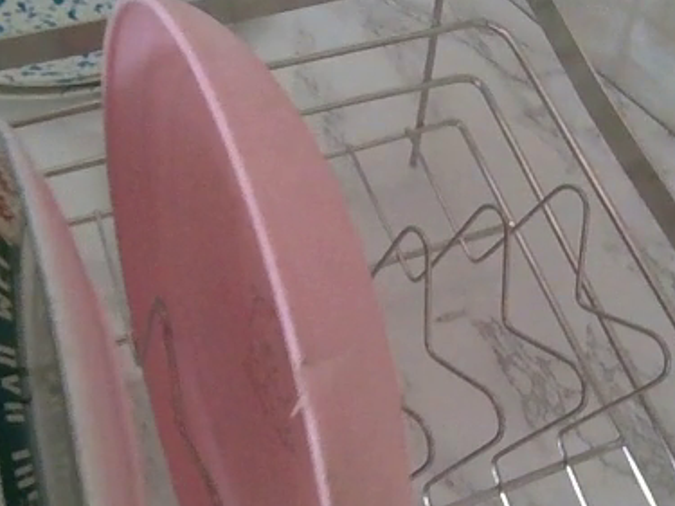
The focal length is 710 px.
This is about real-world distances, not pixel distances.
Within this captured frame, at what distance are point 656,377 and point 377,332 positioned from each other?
25.8 centimetres

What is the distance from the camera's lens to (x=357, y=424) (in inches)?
4.44

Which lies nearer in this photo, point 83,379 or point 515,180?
point 83,379

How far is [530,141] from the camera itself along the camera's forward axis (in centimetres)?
38.6

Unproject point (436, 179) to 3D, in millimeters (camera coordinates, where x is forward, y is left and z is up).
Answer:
(369, -51, 37)

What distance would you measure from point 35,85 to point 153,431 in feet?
0.594

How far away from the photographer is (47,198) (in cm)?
14.8

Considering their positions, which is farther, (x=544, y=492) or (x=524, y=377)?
(x=524, y=377)

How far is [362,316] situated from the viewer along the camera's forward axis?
0.118m

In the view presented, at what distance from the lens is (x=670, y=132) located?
397 millimetres

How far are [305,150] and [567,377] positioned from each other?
9.35 inches

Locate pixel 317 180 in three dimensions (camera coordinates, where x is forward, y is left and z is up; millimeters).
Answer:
(127, 3, 12)

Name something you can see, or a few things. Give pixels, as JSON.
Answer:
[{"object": "pink plate", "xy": [252, 364]}]

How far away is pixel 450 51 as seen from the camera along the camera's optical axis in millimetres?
411

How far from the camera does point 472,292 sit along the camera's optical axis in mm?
341

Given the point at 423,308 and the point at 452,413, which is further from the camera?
the point at 423,308

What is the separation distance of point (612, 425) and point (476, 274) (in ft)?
0.311

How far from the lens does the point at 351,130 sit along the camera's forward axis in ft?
1.246
